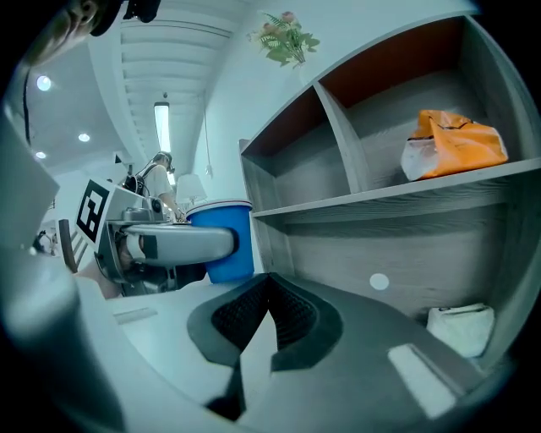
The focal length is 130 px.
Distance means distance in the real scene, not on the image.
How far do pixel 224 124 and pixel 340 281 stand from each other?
1187 millimetres

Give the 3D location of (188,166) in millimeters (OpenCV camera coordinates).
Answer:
(-2280, -1305, 3035)

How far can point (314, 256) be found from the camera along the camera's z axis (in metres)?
0.393

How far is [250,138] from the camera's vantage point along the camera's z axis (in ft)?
1.947

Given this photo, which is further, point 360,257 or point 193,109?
point 193,109

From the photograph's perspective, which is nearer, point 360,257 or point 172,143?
point 360,257

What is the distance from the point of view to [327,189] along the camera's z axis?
325mm

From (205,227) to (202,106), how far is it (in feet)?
7.543

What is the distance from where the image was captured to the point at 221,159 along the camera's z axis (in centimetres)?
99.4

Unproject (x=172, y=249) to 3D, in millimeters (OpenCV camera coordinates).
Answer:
(-76, 27, 82)

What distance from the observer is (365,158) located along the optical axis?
229 mm

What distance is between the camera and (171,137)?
177.3cm

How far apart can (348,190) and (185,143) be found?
3.342m

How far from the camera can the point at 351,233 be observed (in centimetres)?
28.8

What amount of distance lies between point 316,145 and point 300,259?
0.380m

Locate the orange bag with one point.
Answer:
[453,143]

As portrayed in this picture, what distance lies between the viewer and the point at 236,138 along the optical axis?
723 mm

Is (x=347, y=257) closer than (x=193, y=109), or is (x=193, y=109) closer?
(x=347, y=257)
